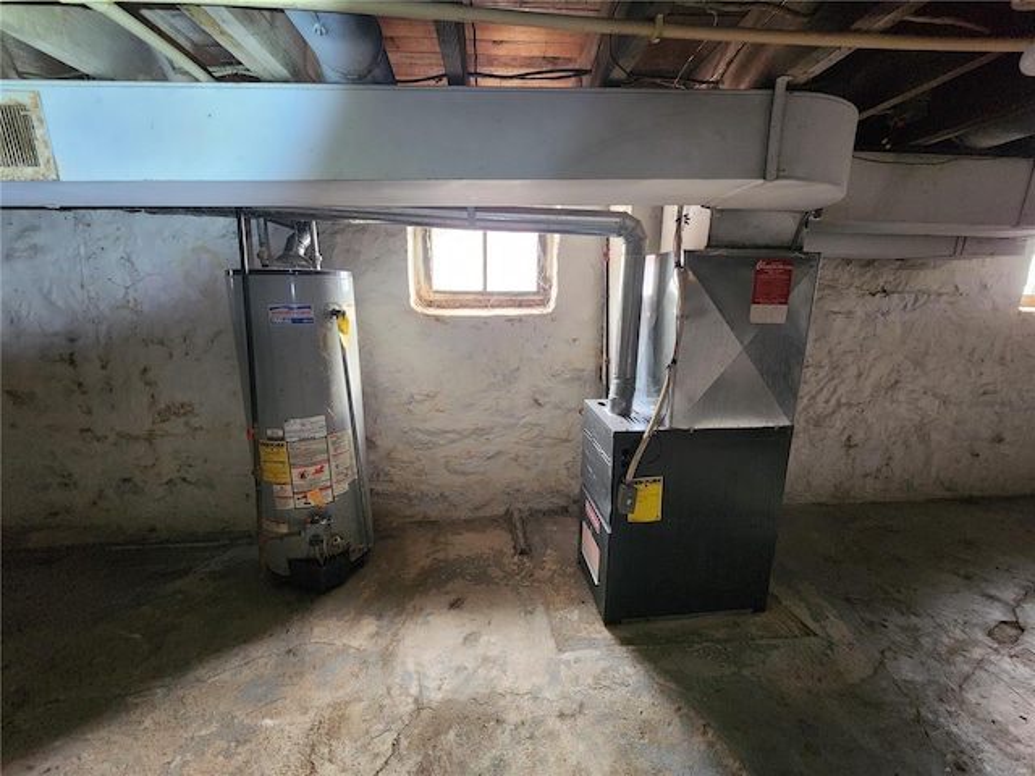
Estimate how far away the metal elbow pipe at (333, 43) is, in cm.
99.5
